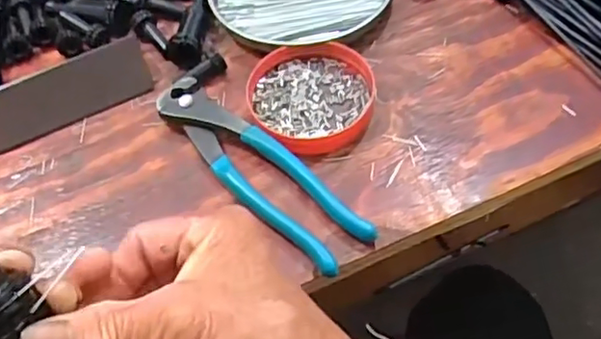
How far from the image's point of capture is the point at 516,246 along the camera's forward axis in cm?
115.5

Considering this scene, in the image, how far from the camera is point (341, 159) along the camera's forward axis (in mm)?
378

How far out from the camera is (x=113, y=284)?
0.27 meters

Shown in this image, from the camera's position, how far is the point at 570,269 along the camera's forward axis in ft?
3.66

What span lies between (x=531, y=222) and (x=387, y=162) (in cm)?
88.4

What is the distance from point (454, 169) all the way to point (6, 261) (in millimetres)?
249

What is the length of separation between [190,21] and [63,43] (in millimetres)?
91

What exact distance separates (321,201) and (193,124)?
0.10 meters

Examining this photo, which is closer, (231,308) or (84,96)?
(231,308)

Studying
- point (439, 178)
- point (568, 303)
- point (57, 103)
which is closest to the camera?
point (439, 178)

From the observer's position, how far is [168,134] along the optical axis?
402 mm

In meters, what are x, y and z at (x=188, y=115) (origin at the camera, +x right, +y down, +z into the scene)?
(-0.070, -0.034, 0.389)

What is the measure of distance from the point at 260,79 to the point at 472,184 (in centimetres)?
15.1

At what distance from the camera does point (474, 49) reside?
1.378 feet

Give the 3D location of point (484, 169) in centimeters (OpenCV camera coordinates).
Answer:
(11.0, 0.0, 37.0)

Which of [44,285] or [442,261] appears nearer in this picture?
[44,285]

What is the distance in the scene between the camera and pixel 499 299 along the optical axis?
556 mm

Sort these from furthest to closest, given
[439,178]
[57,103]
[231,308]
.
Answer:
1. [57,103]
2. [439,178]
3. [231,308]

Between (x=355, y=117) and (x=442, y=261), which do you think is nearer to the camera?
(x=355, y=117)

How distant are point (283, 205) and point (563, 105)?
185 mm

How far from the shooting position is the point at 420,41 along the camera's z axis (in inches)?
16.83

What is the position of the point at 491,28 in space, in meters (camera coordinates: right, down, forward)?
(0.132, -0.097, 0.428)

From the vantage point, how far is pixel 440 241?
3.946ft
